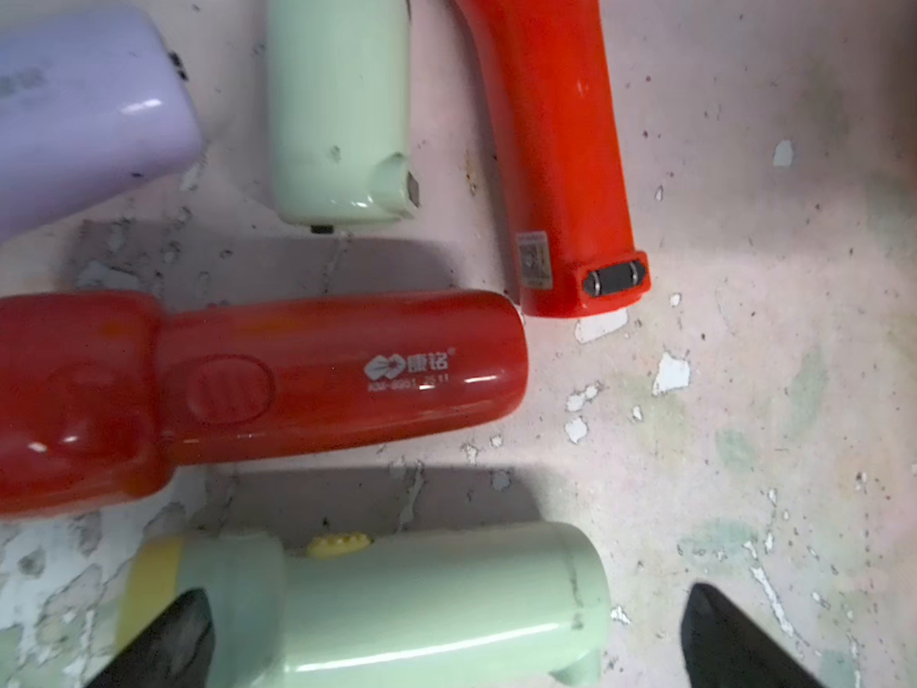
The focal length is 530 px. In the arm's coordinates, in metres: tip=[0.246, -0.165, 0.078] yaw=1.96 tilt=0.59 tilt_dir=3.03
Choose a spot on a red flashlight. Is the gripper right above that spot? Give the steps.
Red flashlight: pixel (98, 392)
Where the gripper would land: (378, 480)
Gap right in the image ≈ -0.062 m
Gap up in the image ≈ 0.033 m
Image right, in the arm's axes = (cos(yaw), sin(yaw)) = (cos(1.96), sin(1.96)) = (-0.379, 0.925)
Image up, in the arm's axes = (-sin(yaw), cos(yaw)) = (-0.925, -0.379)
Move = gap right × image right + gap up × image up = -0.062 × (-0.379, 0.925) + 0.033 × (-0.925, -0.379) = (-0.007, -0.070) m
Target = tip + move = (0.246, -0.165) + (-0.007, -0.070) = (0.239, -0.235) m
Length of the move = √((-0.007)² + (-0.070)²) = 0.070 m
Lined up (within 0.02 m)? 0.070 ≥ 0.02, so no
